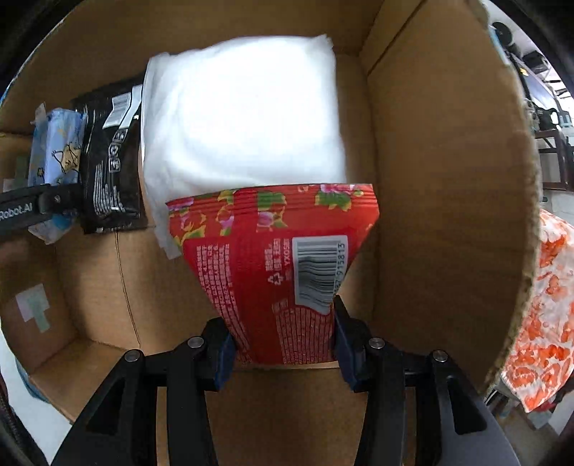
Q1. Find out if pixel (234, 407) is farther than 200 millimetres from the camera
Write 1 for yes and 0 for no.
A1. 0

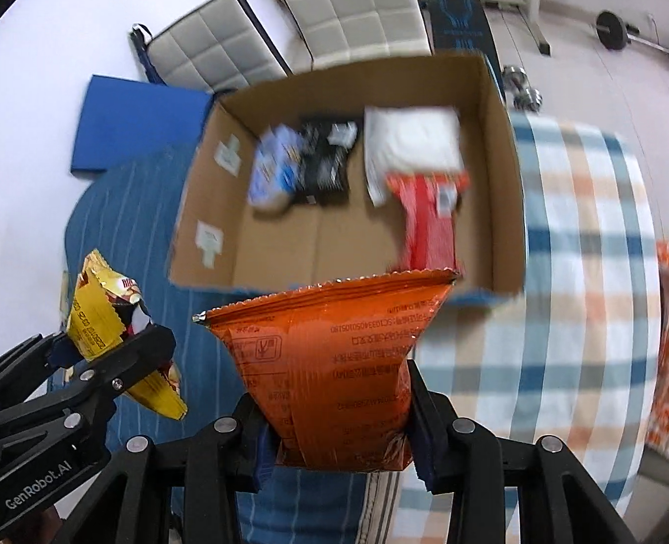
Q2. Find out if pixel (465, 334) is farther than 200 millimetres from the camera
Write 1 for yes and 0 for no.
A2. 1

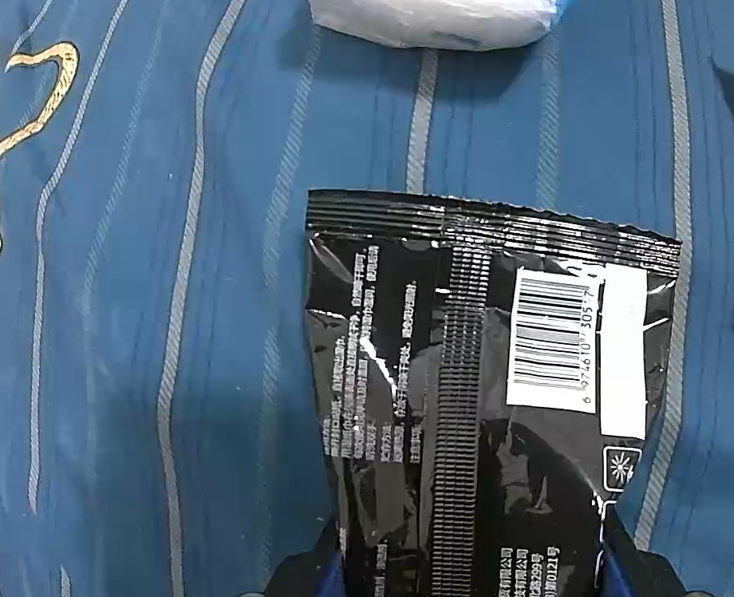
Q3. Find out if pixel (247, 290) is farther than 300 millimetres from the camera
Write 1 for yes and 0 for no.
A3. 0

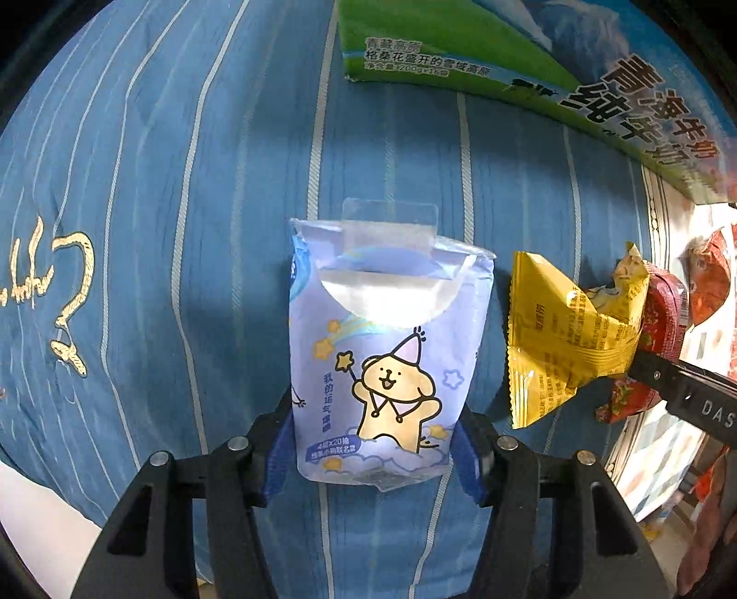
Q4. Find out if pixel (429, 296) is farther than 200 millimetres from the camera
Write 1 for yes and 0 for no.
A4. 0

